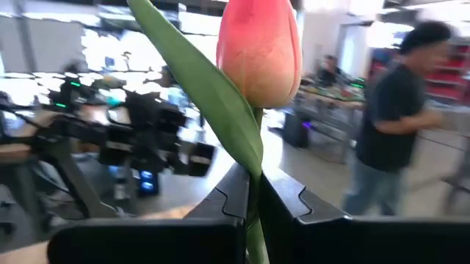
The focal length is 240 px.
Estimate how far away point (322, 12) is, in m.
4.55
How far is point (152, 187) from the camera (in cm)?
223.1
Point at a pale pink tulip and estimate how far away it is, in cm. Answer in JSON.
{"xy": [258, 48], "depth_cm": 10.0}
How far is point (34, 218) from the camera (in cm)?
149.5
